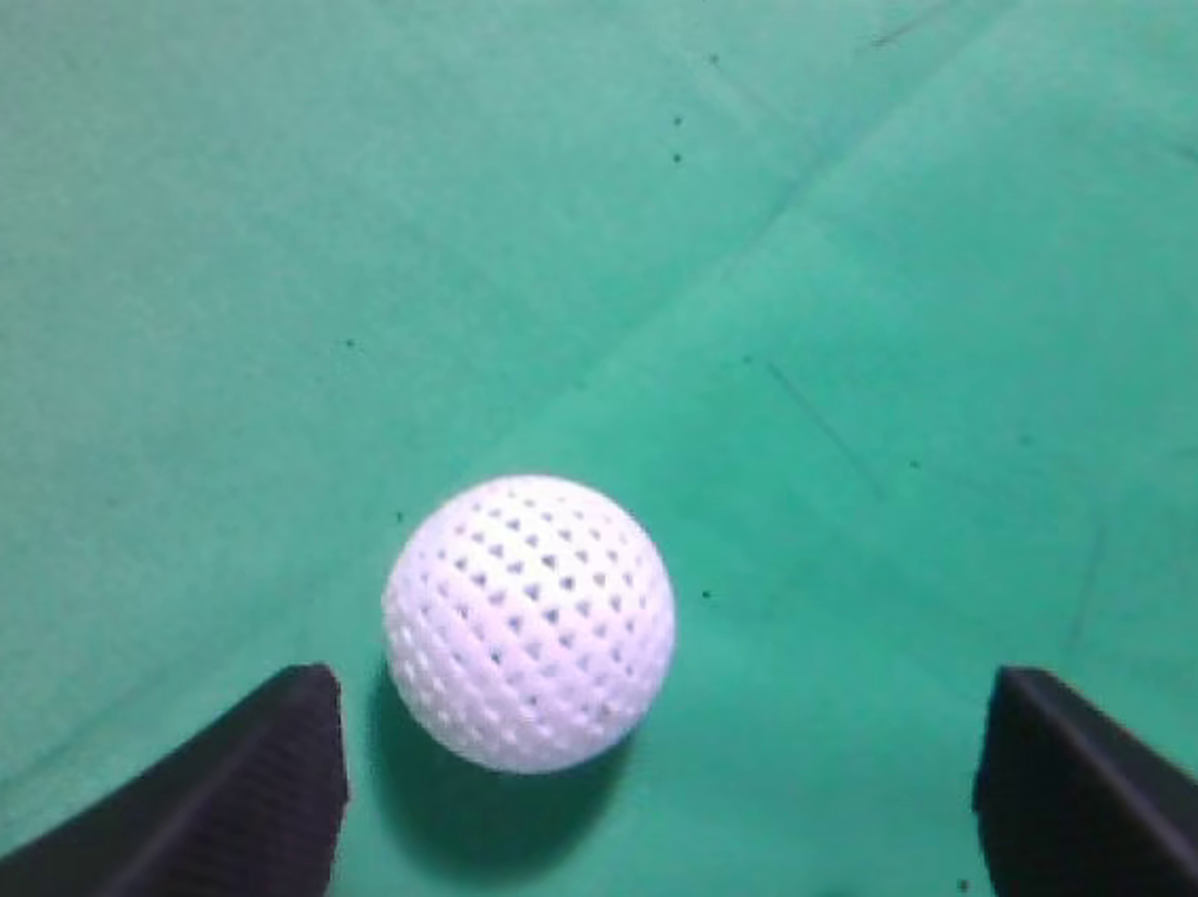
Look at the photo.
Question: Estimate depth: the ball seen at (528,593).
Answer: 12.4 cm.

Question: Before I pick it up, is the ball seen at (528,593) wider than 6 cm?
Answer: No.

